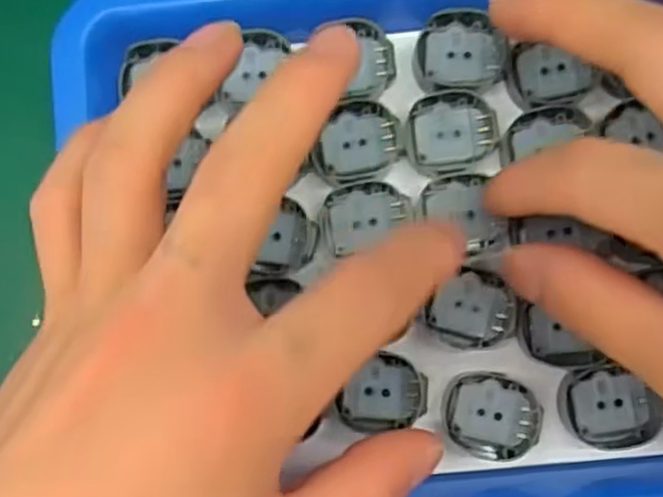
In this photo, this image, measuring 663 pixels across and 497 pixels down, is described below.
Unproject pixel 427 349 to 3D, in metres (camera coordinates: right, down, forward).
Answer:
(0.030, 0.032, 0.239)

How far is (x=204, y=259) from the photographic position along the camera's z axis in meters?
0.16

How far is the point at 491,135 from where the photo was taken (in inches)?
9.32

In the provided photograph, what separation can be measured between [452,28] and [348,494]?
14.5cm

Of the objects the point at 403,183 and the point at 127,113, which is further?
the point at 403,183

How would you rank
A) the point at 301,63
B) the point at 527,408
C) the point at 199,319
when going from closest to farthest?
the point at 199,319, the point at 301,63, the point at 527,408

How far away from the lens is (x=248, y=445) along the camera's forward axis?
0.15 metres

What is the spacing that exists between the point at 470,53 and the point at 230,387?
0.463ft

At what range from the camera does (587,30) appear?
19.2cm

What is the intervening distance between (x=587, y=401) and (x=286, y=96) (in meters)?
0.13

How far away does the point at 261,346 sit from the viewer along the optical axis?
0.511ft

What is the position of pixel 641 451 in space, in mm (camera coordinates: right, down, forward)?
(90, 59, 220)

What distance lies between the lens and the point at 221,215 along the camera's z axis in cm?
16.6

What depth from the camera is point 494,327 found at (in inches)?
9.12

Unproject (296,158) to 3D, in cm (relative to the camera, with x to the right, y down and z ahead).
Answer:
(-0.8, -2.1, 17.8)

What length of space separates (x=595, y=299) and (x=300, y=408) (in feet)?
0.27

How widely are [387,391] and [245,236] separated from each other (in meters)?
0.09

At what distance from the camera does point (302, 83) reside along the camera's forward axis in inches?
7.02

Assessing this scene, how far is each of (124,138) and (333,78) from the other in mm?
52

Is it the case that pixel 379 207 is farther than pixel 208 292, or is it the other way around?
pixel 379 207

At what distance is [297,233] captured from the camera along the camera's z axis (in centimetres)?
23.6

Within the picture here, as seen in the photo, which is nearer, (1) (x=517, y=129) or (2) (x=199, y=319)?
(2) (x=199, y=319)

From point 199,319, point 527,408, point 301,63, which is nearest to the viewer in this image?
point 199,319
